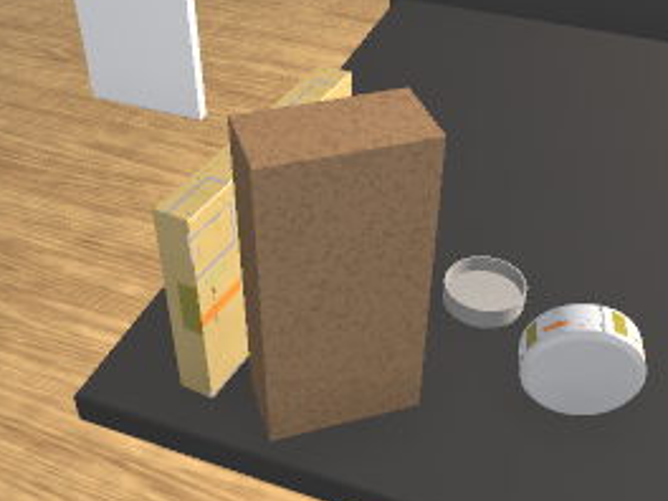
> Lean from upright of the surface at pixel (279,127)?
around 90°
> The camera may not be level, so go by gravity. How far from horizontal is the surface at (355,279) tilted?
around 90°
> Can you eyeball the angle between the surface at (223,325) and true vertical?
around 0°
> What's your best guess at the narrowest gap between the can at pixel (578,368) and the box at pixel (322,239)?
around 69 mm
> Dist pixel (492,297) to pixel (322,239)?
around 256 mm
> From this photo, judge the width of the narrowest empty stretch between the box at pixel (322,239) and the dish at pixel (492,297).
around 65 mm
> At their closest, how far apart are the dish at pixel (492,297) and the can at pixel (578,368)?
around 56 mm
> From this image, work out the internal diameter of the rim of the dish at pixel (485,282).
around 64 mm
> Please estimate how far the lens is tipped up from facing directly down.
around 50°
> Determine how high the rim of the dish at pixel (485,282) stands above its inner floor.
around 14 mm
